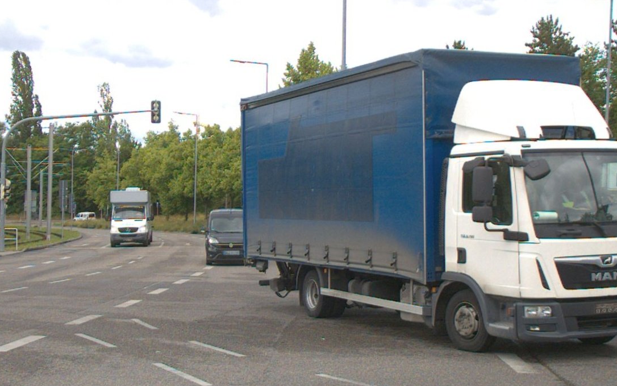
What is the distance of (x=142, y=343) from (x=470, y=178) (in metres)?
4.66

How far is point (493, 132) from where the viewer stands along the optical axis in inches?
452

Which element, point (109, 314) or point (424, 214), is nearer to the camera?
point (424, 214)

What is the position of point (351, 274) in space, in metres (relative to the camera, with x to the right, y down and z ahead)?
(0.72, 1.30, 15.33)

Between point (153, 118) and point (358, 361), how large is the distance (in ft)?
106

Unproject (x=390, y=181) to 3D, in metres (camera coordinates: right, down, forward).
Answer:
(1.11, -0.15, 12.62)

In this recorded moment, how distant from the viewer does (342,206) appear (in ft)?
45.3

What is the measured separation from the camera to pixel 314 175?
14.8 metres

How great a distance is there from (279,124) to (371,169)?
3.27 meters

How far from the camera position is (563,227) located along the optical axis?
11042 millimetres

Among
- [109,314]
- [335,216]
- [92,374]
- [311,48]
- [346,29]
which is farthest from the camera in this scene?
[311,48]

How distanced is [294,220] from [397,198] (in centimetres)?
332

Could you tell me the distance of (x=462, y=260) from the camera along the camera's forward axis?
1141 centimetres

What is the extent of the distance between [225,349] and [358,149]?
3605 mm

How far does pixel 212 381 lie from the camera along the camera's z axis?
9052mm

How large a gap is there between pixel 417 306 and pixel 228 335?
2656mm

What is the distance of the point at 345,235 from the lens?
45.6 ft

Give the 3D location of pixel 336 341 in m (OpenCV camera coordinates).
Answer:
(0.37, 1.87, 12.17)

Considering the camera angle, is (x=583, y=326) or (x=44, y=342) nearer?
(x=583, y=326)

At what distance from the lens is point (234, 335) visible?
12.9 meters

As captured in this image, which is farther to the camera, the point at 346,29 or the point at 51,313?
the point at 346,29

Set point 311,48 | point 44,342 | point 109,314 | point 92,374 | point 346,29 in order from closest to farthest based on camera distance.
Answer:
point 92,374, point 44,342, point 109,314, point 346,29, point 311,48

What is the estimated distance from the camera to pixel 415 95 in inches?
484
